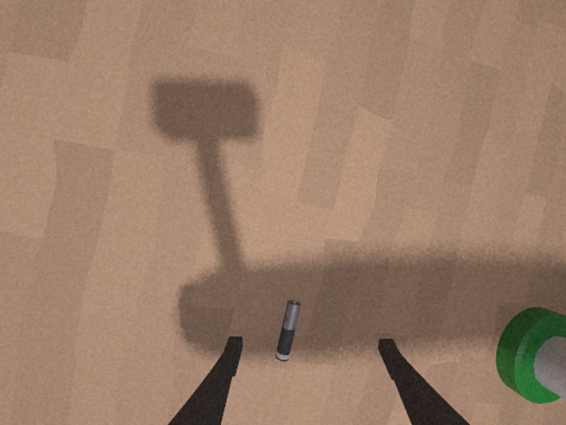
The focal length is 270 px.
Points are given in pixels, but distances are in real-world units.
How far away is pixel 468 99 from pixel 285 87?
16.5 cm

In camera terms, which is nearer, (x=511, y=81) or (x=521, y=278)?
(x=511, y=81)

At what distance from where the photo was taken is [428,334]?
0.25 meters

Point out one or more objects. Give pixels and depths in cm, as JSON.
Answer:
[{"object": "battery", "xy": [287, 330], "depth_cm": 20.4}]

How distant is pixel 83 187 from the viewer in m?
0.17

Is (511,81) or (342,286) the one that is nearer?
(342,286)

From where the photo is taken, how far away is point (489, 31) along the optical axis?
0.780ft

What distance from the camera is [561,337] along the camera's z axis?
0.849 feet

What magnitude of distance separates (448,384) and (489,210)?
0.17 meters

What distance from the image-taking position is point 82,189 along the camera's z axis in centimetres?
17.4

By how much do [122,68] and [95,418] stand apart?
0.24m

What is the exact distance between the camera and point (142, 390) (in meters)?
0.19

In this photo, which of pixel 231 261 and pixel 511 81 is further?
pixel 511 81

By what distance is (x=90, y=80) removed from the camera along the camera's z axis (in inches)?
6.71

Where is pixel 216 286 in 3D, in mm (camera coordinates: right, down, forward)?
(-49, 54, 199)

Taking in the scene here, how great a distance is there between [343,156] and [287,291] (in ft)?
0.38

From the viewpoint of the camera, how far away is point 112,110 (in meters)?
0.17

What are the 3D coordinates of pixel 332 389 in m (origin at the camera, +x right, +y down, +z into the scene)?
(0.041, 0.148, 0.228)
